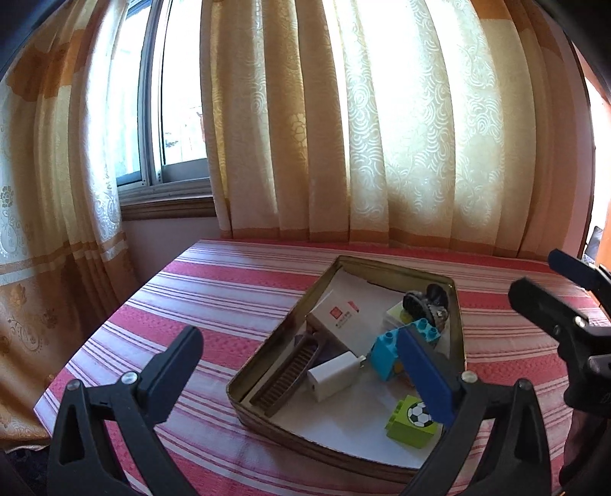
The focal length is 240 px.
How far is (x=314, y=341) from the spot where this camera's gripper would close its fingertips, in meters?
0.106

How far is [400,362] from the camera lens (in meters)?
0.189

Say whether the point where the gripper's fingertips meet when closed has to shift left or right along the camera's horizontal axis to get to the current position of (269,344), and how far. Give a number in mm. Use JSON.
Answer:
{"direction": "left", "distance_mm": 28}

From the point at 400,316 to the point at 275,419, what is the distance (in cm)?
18.7

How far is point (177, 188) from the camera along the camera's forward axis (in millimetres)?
653

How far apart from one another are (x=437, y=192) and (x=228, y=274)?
0.465 m

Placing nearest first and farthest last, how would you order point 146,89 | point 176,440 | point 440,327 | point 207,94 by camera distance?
point 176,440, point 440,327, point 207,94, point 146,89

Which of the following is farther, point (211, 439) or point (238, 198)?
point (238, 198)

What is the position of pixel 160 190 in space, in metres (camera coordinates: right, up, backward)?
(-0.469, 0.237, -0.666)

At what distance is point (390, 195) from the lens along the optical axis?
1.625 feet

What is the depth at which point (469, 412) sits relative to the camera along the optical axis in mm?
46

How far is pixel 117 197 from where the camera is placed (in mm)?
608

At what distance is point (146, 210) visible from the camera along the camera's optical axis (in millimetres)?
640

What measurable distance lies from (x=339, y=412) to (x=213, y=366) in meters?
0.150

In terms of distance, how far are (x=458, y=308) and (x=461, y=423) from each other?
0.822 feet

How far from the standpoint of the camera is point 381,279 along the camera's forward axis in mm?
362

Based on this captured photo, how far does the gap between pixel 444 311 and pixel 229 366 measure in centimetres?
24.9

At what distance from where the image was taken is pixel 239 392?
0.180 m

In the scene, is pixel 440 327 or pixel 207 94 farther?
pixel 207 94

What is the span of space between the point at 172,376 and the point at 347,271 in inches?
13.32

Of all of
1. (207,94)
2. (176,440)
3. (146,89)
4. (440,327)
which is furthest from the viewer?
(146,89)

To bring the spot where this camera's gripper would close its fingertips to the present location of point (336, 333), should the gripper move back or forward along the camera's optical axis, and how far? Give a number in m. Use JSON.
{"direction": "forward", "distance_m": 0.097}

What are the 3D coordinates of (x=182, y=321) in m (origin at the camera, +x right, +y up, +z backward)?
(-0.173, -0.089, -0.308)

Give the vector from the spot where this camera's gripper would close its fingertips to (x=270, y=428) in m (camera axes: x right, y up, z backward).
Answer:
(-0.021, -0.091, -0.011)

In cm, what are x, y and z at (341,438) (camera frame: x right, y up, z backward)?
(3.7, -15.4, -15.7)

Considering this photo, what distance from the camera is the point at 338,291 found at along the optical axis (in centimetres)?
34.6

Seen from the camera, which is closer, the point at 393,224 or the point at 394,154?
the point at 394,154
